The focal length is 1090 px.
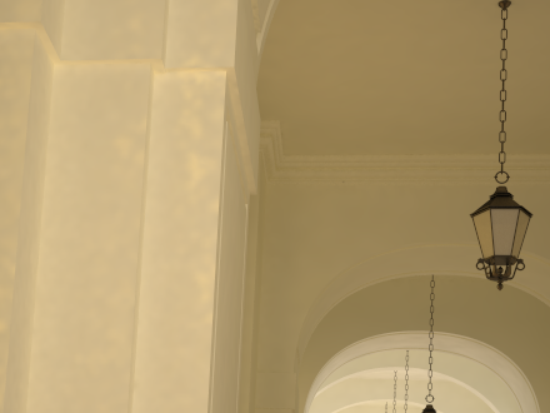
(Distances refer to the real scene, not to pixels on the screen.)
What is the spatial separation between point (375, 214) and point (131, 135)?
9095 millimetres

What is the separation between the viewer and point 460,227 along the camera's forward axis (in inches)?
524

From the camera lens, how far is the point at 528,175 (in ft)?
43.9

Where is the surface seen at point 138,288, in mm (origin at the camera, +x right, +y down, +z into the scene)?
(-540, 318, 4342)

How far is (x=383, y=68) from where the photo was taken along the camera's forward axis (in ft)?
37.4

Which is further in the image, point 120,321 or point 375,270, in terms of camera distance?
point 375,270

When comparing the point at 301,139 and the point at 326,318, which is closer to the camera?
the point at 301,139

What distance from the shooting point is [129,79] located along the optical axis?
15.0 feet

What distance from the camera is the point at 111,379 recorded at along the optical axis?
4.17 metres

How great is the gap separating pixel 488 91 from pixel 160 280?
8.01 metres

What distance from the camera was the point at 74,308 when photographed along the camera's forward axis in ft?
14.0

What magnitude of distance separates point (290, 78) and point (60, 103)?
7164mm

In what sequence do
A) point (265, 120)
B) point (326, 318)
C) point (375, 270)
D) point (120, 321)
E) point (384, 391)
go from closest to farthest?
point (120, 321)
point (265, 120)
point (375, 270)
point (326, 318)
point (384, 391)

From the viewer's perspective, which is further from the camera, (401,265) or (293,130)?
(401,265)

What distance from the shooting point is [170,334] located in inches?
170

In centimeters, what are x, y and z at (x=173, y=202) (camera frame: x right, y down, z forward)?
(-41, -2, 450)

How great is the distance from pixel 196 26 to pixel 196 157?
0.55 metres

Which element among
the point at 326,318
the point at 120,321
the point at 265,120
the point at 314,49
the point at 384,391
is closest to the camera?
the point at 120,321

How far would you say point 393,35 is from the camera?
10.8 m

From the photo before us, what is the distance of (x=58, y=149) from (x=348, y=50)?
269 inches

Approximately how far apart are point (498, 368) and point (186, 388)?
1461 cm

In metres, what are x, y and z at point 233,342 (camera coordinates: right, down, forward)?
(-0.19, 0.64, 5.22)

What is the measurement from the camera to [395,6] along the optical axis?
1030 centimetres
